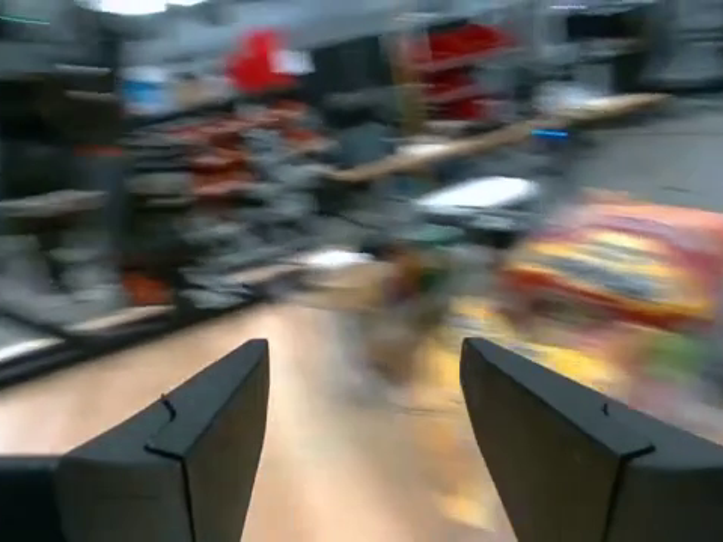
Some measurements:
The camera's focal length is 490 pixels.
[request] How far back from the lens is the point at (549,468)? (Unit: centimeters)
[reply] approx. 7.5 centimeters
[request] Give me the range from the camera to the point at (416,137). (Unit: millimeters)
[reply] approx. 2576 millimeters
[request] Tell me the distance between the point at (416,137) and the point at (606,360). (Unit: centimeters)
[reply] approx. 240.6 centimeters
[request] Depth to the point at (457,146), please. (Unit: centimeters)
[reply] approx. 239.4 centimeters
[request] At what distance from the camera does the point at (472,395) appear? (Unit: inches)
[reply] approx. 4.0 inches
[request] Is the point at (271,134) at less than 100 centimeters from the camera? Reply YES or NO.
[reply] NO
